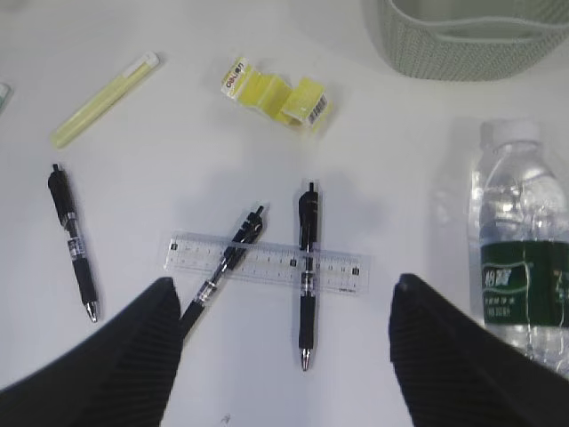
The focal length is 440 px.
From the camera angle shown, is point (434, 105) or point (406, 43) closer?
point (406, 43)

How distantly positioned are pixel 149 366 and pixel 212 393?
0.27 m

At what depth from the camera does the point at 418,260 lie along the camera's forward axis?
13.90 inches

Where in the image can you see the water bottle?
(522, 259)

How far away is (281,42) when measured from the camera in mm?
419

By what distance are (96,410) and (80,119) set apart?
1.291 feet

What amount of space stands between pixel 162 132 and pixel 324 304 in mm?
213

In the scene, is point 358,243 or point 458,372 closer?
point 458,372

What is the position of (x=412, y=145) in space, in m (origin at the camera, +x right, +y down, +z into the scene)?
(0.109, -0.044, 0.379)

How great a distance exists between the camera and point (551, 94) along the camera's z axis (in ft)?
1.24

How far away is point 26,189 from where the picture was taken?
404 millimetres

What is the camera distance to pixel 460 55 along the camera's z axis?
1.094ft

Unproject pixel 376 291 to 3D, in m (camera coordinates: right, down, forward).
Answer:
(0.072, 0.076, 0.350)

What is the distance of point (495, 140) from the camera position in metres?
0.34

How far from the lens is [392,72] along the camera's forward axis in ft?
1.31

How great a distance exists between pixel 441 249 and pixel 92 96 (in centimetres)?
35.0

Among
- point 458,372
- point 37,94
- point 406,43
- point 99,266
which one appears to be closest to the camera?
point 458,372

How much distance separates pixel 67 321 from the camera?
36.8cm
